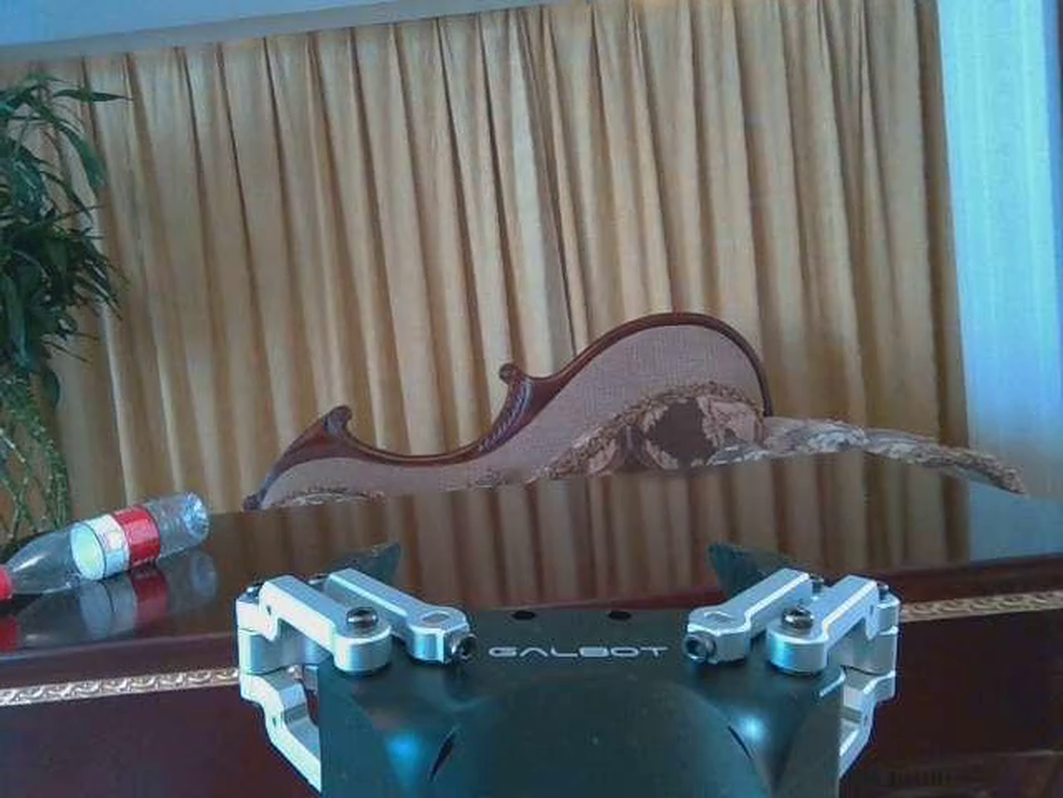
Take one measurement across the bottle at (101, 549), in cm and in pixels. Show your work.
Physical size ≈ 5.5 cm
Edge pixels: (93, 519), (109, 573)
Apparent size = √((109 − 93)² + (573 − 519)²) = 56 px
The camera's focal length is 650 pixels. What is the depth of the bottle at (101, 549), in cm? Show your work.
Depth = focal length × physical size ÷ apparent size = 650 × 5.5 ÷ 56 = 63.8 cm
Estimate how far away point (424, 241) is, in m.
2.568
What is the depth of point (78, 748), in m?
0.474
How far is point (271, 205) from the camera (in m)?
2.569
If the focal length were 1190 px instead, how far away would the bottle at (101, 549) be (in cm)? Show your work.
Depth = focal length × physical size ÷ apparent size = 1190 × 5.5 ÷ 56 = 116.9 cm
